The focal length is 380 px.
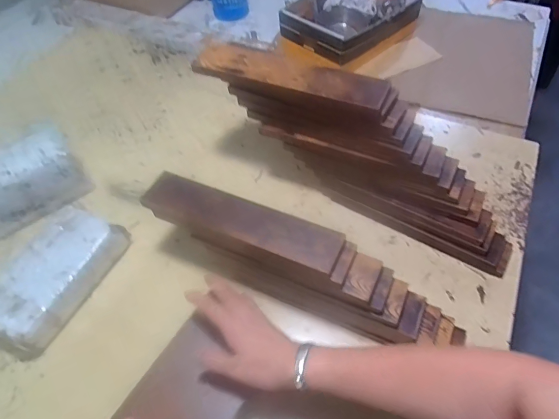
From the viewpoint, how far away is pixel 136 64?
0.982 meters

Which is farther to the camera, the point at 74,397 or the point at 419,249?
the point at 419,249

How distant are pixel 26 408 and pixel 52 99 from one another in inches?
27.18

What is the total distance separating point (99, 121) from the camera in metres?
0.861

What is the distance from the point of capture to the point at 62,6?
3.805 feet

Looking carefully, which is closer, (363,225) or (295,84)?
(295,84)

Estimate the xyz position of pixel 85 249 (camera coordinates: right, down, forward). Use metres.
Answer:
(-0.292, 0.061, 0.588)

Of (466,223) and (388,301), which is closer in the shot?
(388,301)

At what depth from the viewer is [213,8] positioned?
1.156m

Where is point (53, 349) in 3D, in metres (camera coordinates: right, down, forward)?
(-0.327, 0.205, 0.564)

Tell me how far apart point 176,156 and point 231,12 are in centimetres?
60.0

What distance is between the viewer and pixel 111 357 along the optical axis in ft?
1.838

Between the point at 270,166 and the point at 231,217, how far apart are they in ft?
0.908

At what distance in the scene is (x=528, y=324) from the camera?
5.057ft

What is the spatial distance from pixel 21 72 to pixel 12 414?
0.837 meters

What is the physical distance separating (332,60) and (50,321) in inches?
30.40

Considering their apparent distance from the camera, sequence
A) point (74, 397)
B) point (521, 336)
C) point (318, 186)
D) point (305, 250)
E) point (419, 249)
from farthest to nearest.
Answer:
point (521, 336) > point (318, 186) > point (419, 249) > point (74, 397) > point (305, 250)

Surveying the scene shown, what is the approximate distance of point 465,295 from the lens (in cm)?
56.8

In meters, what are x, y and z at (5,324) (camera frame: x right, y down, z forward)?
(-0.364, 0.154, 0.520)

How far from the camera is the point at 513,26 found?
3.396 ft

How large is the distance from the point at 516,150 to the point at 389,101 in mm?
385

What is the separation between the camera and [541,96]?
7.552ft

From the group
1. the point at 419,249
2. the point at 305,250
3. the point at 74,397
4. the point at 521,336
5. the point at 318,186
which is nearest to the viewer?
the point at 305,250
